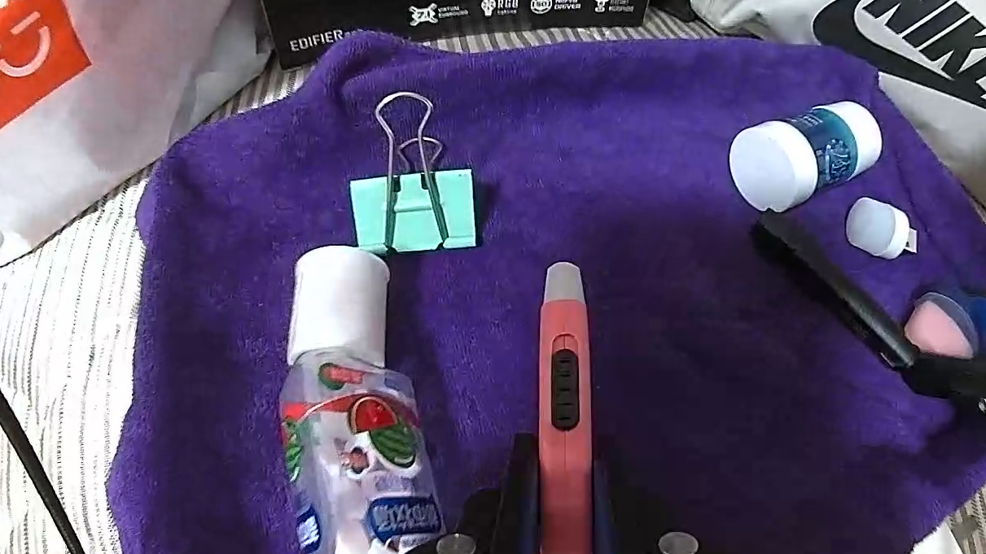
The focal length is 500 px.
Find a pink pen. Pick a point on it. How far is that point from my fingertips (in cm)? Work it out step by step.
Where the fingertips would meet: pixel (562, 452), depth ~ 13.1 cm
Pink pen: pixel (563, 328), depth ~ 12.1 cm
Ahead = object depth - fingertip depth = 12.1 - 13.1 = -1.0 cm
Right of the fingertips ~ 0.0 cm
Down from the fingertips ~ -3.3 cm
Total distance = sqrt(ahead**2 + right**2 + down**2) = sqrt((-1.0)**2 + 0.0**2 + (-3.3)**2) = 3.4 cm
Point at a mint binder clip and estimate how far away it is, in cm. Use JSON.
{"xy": [400, 211], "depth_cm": 15.6}
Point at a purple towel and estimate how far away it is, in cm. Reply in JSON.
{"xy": [780, 446], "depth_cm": 14.9}
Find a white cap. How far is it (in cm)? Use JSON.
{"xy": [341, 284], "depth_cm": 12.9}
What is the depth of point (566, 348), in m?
0.118
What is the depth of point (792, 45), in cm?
20.7
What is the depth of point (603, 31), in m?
0.254
